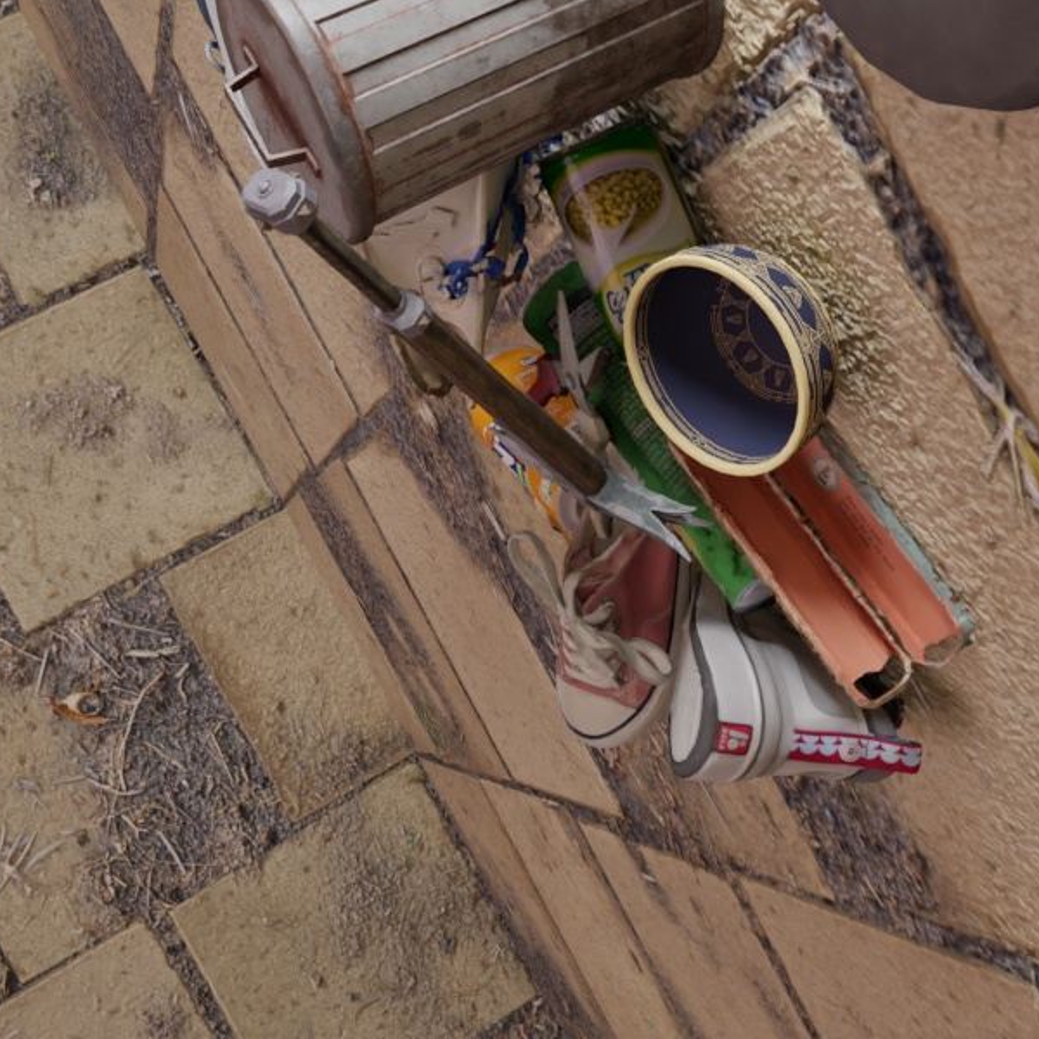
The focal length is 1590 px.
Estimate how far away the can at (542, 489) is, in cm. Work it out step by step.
Opposite edges: (509, 348), (563, 532)
True size across the line of sight: about 13.2 cm
Apparent size = sqrt((563 - 509)^2 + (532 - 348)^2) = 192 px
Distance from the camera = focal length * true size / apparent size = 1590 * 13.2 / 192 = 109.3 cm
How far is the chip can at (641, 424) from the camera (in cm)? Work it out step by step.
Opposite edges: (541, 285), (769, 596)
True size across the line of sight: about 21.9 cm
Apparent size = sqrt((769 - 541)^2 + (596 - 285)^2) = 386 px
Distance from the camera = focal length * true size / apparent size = 1590 * 21.9 / 386 = 90.2 cm
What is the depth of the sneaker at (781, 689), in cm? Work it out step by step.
Opposite edges: (669, 743), (920, 745)
True size across the line of sight: about 14.7 cm
Apparent size = sqrt((920 - 669)^2 + (745 - 743)^2) = 251 px
Distance from the camera = focal length * true size / apparent size = 1590 * 14.7 / 251 = 93.1 cm
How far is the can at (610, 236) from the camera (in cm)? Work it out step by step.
Opposite edges: (547, 156), (621, 325)
True size across the line of sight: about 9.7 cm
Apparent size = sqrt((621 - 547)^2 + (325 - 156)^2) = 184 px
Distance from the camera = focal length * true size / apparent size = 1590 * 9.7 / 184 = 83.8 cm
